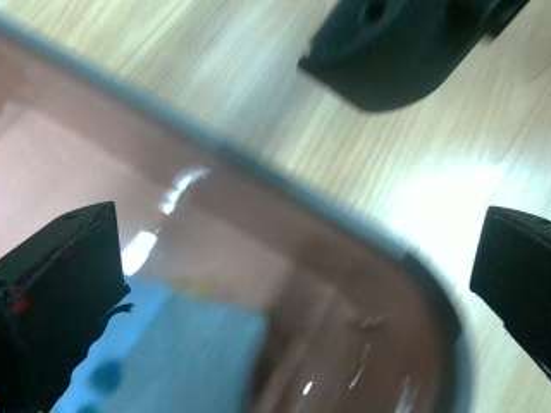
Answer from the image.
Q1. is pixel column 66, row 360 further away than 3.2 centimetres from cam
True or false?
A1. true

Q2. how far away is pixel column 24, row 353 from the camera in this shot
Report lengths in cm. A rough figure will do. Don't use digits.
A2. six centimetres

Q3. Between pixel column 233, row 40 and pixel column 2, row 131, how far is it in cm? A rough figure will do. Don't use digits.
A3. fifteen centimetres

